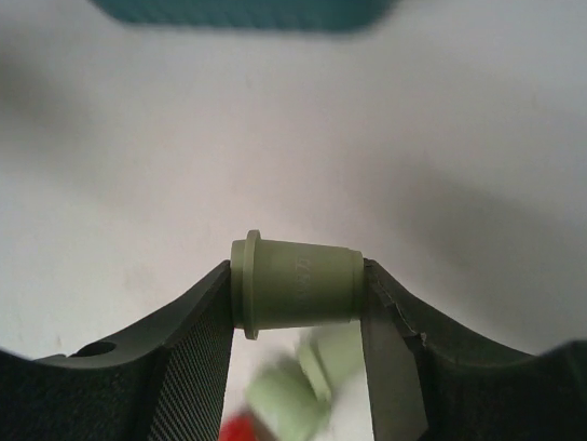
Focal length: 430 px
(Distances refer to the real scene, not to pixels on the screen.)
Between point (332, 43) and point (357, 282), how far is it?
Looks like 20.2 cm.
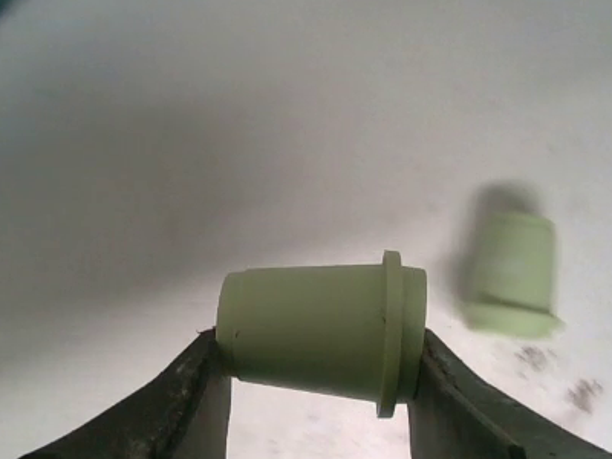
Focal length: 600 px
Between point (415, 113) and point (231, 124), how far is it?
Looks like 7.2 cm.
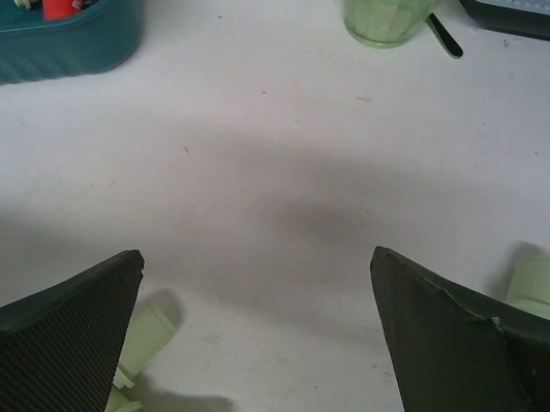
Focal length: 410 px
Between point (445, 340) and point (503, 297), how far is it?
Looks like 18.9 cm.
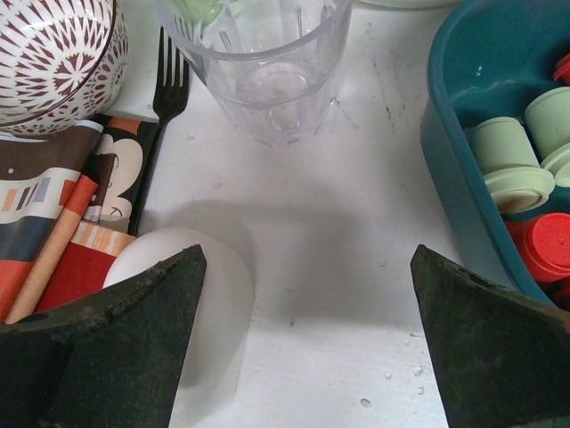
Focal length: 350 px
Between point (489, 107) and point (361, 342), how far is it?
Looks like 14.9 cm.
